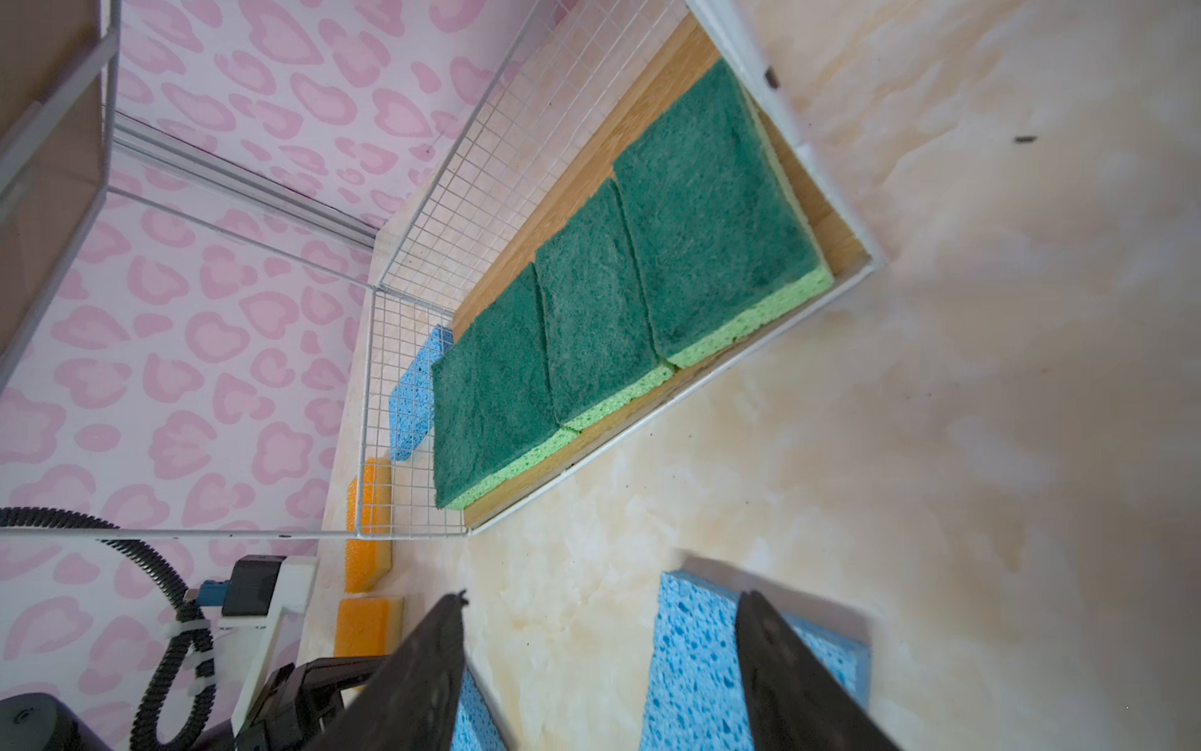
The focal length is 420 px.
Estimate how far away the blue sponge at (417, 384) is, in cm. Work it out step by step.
True size: about 12.6 cm
Endpoints: (398, 460), (430, 334)
Apparent size = sqrt((430 - 398)^2 + (460 - 334)^2) = 130 px
Distance = focal length * true size / apparent size = 420 * 12.6 / 130 = 40.7 cm
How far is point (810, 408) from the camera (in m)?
0.166
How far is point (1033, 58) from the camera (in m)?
0.139
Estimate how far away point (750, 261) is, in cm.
15.8
